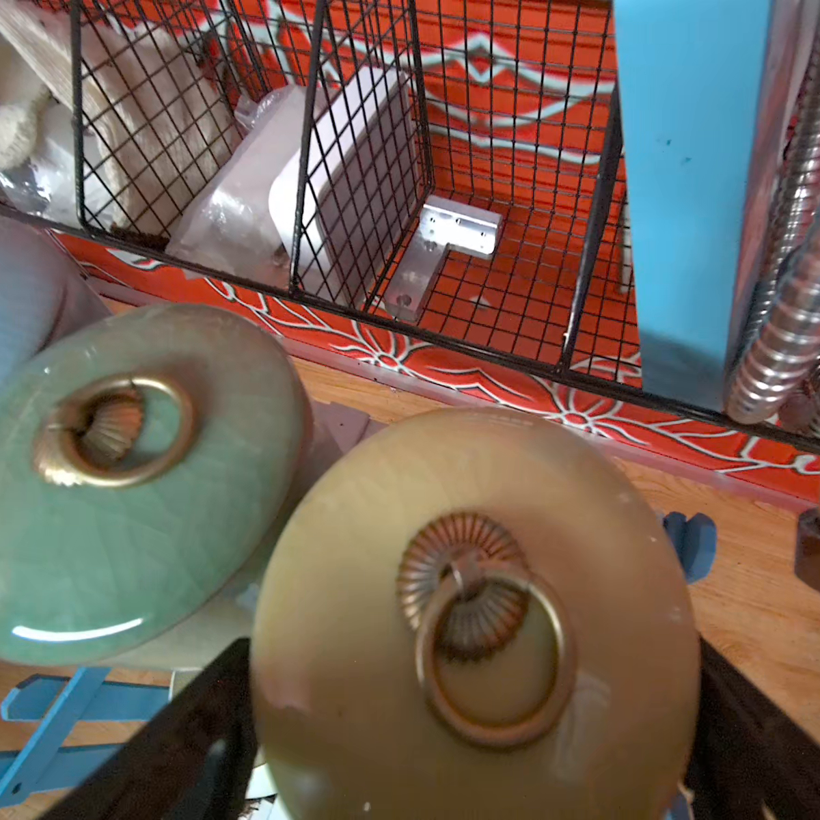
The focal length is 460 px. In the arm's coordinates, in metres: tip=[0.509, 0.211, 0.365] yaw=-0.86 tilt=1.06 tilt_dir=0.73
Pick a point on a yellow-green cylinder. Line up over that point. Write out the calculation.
Yellow-green cylinder: at (363, 568)
Where the gripper would land: (468, 661)
Gap right in the image ≈ -0.016 m
Gap up in the image ≈ 0.010 m
Image right, in the arm's axes = (cos(yaw), sin(yaw)) = (cos(-0.86), sin(-0.86)) = (0.652, -0.758)
Image up, in the arm's axes = (-sin(yaw), cos(yaw)) = (0.758, 0.652)
Move = gap right × image right + gap up × image up = -0.016 × (0.652, -0.758) + 0.010 × (0.758, 0.652) = (-0.003, 0.019) m
Goal = tip + move = (0.509, 0.211) + (-0.003, 0.019) = (0.506, 0.230) m
Length of the move = √((-0.003)² + 0.019²) = 0.019 m
Lined up before the move (within 0.02 m)? 0.019 < 0.02, so yes
